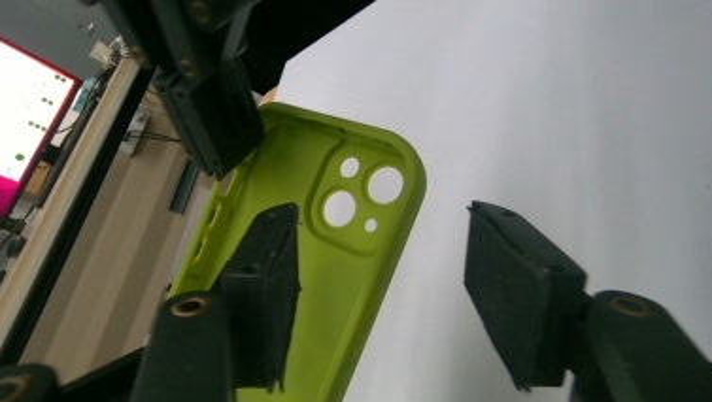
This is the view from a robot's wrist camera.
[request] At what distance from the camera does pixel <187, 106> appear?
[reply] 12.4 cm.
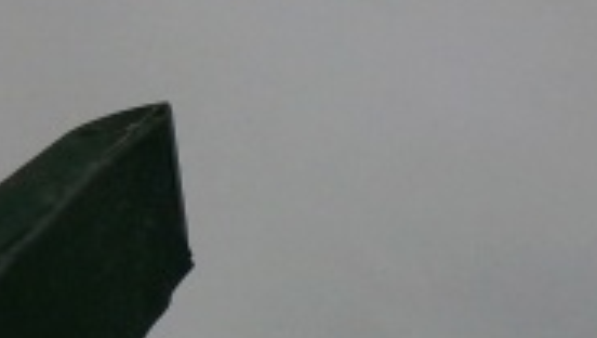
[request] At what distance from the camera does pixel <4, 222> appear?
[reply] 7.1 cm.
